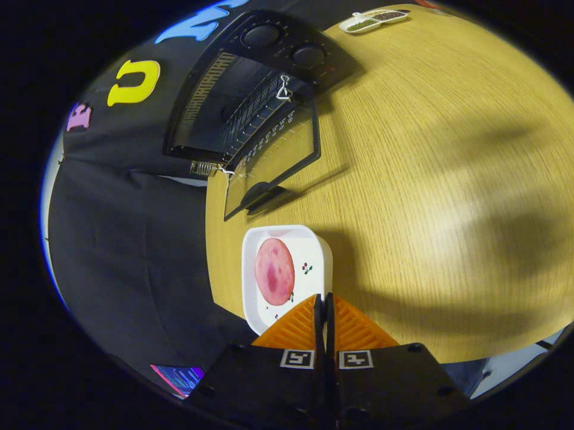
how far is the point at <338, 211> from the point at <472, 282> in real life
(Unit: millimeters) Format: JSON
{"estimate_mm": 148}
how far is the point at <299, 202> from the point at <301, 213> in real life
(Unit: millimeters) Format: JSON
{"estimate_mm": 18}
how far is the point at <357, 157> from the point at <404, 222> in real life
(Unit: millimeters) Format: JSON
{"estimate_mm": 90}
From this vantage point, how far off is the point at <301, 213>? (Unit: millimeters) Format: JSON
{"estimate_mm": 242}
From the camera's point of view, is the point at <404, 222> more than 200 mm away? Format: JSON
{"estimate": false}
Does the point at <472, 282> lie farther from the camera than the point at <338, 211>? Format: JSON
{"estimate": false}
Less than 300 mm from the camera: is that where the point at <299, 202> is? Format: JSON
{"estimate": true}
